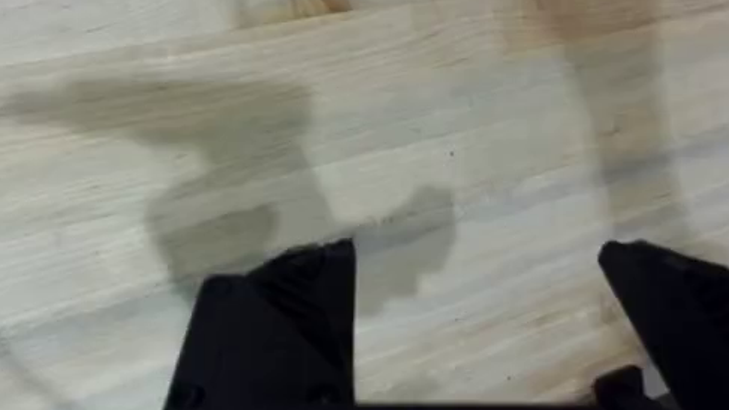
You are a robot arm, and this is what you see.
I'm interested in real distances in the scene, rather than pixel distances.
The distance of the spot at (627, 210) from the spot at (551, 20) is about 16.4 cm.
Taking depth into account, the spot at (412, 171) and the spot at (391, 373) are 14.5 cm apart.
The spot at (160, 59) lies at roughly 31.6 cm from the camera.
